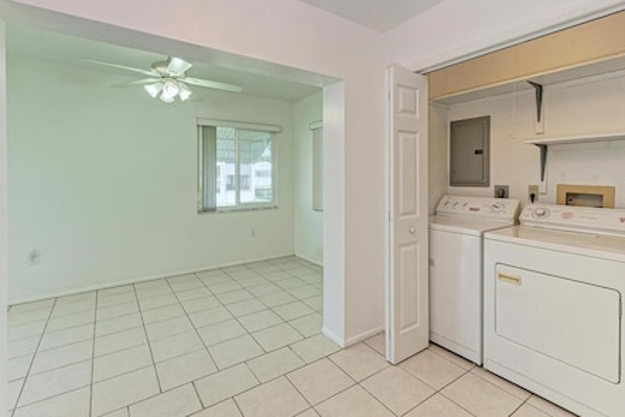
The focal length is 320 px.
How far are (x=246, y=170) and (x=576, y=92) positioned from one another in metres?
4.15

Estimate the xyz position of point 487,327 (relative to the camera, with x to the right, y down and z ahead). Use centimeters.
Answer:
(119, 78, 222)

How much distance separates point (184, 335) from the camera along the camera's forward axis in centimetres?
293

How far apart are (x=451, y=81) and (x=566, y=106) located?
2.86 ft

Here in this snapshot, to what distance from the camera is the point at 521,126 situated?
2.55 m

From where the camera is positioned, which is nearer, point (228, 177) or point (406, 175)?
point (406, 175)

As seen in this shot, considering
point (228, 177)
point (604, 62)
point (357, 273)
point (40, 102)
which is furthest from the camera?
point (228, 177)

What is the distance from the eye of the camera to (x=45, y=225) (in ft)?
12.6

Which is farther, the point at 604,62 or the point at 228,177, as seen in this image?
the point at 228,177

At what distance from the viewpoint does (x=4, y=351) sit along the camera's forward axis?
172 cm

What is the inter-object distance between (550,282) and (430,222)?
90 centimetres

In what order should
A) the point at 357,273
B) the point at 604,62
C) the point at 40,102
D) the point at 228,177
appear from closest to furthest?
the point at 604,62
the point at 357,273
the point at 40,102
the point at 228,177

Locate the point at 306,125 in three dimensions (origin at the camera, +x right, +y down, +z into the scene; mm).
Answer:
(-75, -1346, 4985)

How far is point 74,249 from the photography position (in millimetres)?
3970

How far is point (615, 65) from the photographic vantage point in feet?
6.29

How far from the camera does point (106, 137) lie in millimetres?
3986

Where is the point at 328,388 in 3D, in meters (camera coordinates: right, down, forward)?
(0.12, 1.11, 2.19)

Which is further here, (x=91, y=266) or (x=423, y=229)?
(x=91, y=266)

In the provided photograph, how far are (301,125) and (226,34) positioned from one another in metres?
3.23

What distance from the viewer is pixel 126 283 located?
426 cm

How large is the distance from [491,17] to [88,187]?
173 inches

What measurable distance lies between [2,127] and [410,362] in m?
2.77

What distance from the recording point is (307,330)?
296cm
